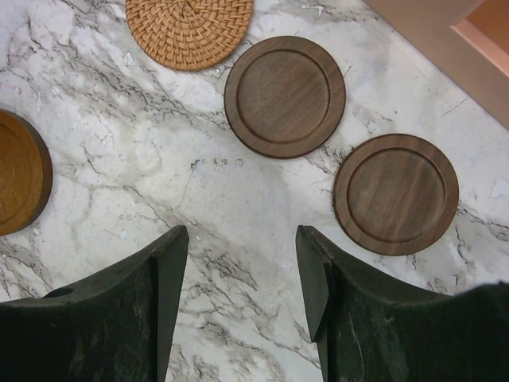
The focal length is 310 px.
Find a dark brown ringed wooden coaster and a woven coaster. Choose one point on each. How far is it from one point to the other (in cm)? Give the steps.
Dark brown ringed wooden coaster: at (25, 161), depth ≈ 25.3 cm
Woven coaster: at (188, 35), depth ≈ 23.6 cm
Gap across the image ≈ 16.5 cm
Depth gap = 25.3 - 23.6 = 1.7 cm
Total distance = √(gap across the image² + depth gap²) = √(16.5² + 1.7²) = 16.6 cm
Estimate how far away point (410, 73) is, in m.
0.227
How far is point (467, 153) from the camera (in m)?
0.227
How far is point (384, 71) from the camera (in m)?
0.228
